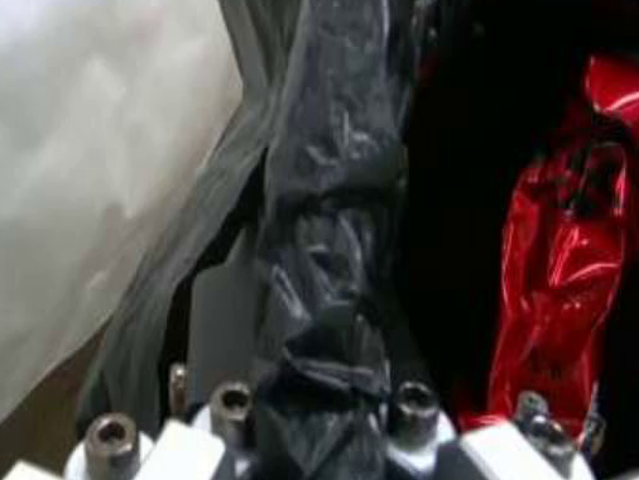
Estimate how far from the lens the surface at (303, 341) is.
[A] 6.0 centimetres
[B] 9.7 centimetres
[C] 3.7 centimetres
B
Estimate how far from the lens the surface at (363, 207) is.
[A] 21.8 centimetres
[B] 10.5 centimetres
B
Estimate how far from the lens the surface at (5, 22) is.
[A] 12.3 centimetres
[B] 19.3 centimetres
B
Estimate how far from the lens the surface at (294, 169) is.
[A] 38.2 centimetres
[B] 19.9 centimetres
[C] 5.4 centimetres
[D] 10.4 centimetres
D
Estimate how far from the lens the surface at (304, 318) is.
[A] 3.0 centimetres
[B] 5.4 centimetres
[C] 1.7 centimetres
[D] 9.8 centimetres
D
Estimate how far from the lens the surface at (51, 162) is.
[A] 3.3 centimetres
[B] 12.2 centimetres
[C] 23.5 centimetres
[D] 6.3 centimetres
C
